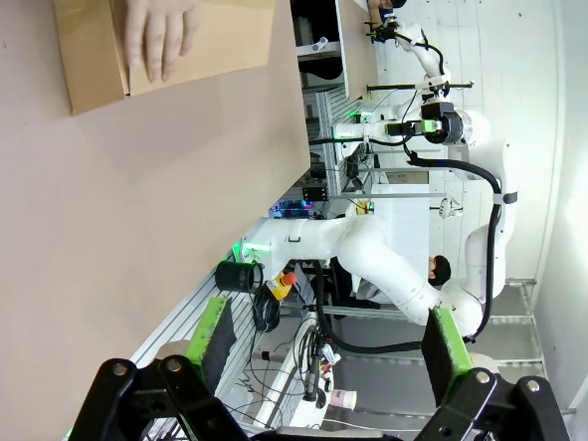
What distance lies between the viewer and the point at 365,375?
9.893 feet

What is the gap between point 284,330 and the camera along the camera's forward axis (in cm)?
122.2

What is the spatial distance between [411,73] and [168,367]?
340.0cm

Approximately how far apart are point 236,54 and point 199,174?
216 mm

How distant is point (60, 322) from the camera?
34.3 centimetres

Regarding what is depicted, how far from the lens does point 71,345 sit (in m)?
0.353

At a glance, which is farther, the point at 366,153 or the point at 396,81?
the point at 396,81

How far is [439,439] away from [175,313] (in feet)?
2.422

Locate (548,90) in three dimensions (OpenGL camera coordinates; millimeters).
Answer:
(2299, 1189, -2549)

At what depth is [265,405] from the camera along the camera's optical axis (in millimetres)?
935

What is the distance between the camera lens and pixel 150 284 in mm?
494

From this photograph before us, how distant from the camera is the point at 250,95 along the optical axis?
29.91 inches

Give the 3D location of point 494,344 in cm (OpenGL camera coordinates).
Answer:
(194.1, -120.9, -298.5)

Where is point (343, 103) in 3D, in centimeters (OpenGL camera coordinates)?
(30.0, 71.6, -211.1)

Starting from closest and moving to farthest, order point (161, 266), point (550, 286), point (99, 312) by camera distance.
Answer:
point (99, 312) < point (161, 266) < point (550, 286)

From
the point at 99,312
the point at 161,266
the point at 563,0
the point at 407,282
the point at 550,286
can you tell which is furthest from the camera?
the point at 550,286

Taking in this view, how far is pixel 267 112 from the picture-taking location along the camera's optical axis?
83.2cm

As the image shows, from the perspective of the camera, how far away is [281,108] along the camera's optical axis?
908mm

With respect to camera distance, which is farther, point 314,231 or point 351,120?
point 351,120

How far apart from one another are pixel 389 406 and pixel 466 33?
10.823 ft

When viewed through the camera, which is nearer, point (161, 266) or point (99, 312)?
point (99, 312)

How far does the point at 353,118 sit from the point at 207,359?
2393 mm

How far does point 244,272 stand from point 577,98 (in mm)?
3064
